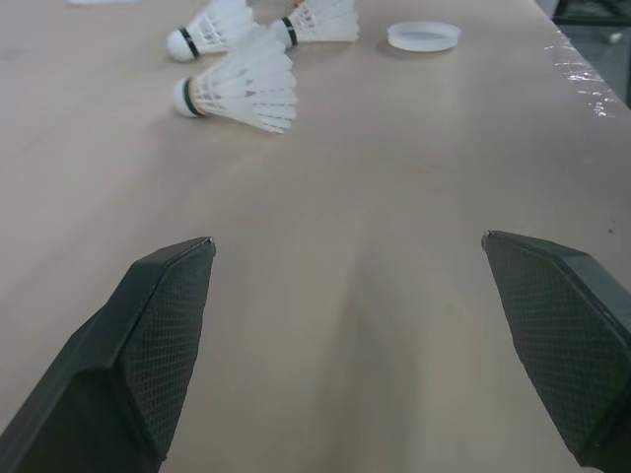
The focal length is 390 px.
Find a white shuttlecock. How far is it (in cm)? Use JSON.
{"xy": [248, 86], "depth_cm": 23.2}
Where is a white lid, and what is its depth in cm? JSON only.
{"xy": [419, 36], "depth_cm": 36.5}
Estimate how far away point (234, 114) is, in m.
0.240
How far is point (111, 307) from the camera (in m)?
0.064
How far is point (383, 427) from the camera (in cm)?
11.1
